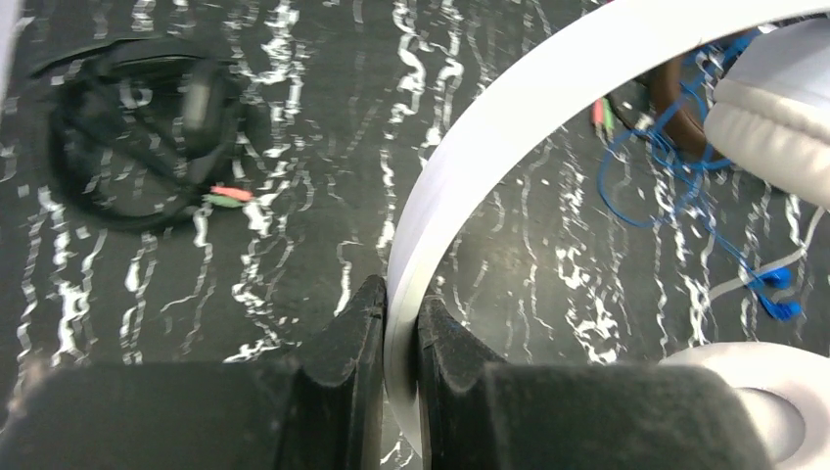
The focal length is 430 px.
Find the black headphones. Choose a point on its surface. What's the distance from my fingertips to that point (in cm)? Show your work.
Where the fingertips would meet: at (400, 289), depth ≈ 14.9 cm
Black headphones: at (87, 122), depth ≈ 39.5 cm
Forward = object depth − fingertip depth = 39.5 − 14.9 = 24.6 cm
Right of the fingertips ≈ -30.0 cm
Down from the fingertips ≈ -12.8 cm
Total distance = √(forward² + right² + down²) = √(24.6² + (-30.0)² + (-12.8)²) = 40.9 cm
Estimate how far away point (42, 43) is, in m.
0.41
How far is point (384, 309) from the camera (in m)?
0.12
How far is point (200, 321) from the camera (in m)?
0.39
